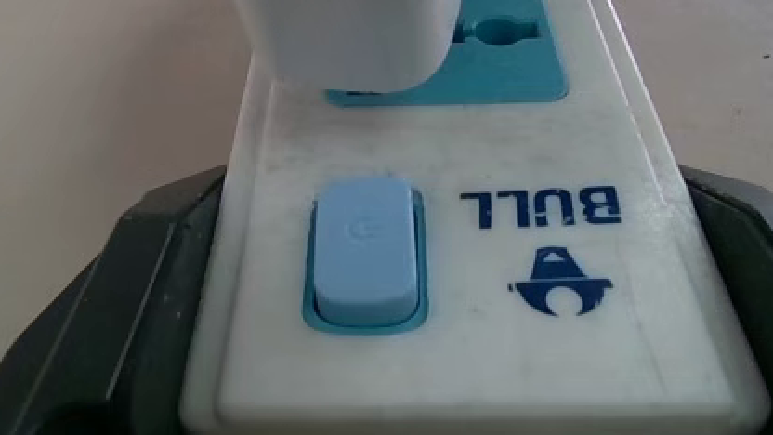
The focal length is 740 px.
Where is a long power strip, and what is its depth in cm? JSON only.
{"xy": [569, 367], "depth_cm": 7.0}
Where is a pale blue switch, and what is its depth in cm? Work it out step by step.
Location: (363, 250)
Edges: (313, 251), (417, 251)
Size in the image = 417 - 313 = 104 px
True size ≈ 1.1 cm
Depth = focal length * true size / size in the image = 740 * 1.1 / 104 = 7.8 cm
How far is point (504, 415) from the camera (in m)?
0.068
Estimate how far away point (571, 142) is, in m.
0.091
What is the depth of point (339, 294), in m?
0.073
